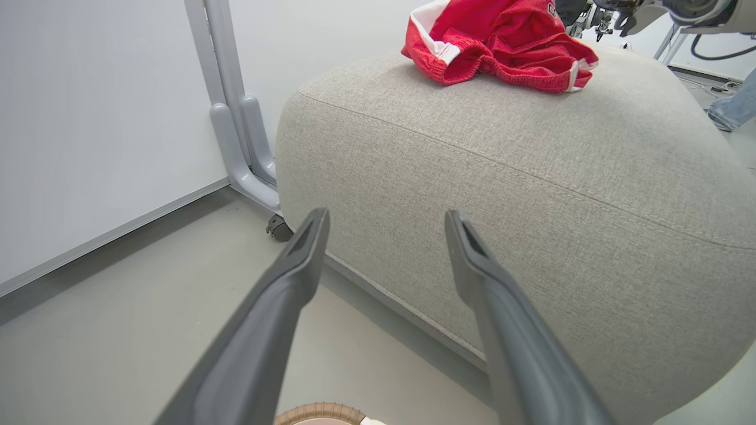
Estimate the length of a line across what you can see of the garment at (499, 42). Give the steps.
Real span ≈ 20.8 cm
Endpoints: (406, 35), (590, 49)
Span in pixels = √((590 - 406)² + (49 - 35)²) = 185 px
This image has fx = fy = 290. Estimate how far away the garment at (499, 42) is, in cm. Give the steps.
Distance = focal length × real span / span in pixels = 290 × 20.8 / 185 = 32.6 cm
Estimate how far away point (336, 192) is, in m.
0.353
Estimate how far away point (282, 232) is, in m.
0.597
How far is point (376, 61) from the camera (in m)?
0.411
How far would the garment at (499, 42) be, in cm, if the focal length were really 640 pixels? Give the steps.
Distance = focal length × real span / span in pixels = 640 × 20.8 / 185 = 72.0 cm
